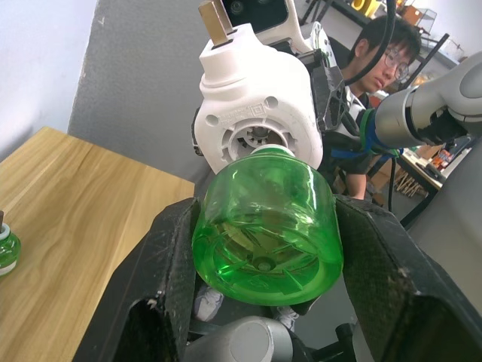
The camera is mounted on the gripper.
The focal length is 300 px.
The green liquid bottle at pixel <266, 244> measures 41 mm across.
